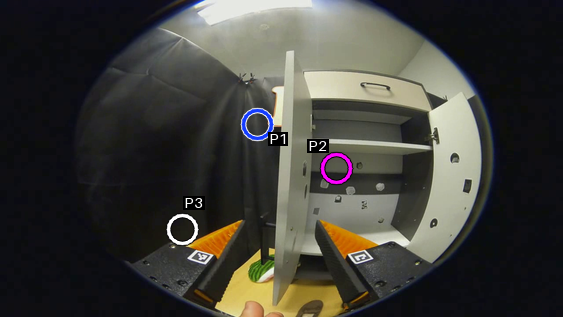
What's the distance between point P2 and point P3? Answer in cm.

73.9 cm

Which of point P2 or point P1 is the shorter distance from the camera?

Point P2

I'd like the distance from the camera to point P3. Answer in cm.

38.4 cm

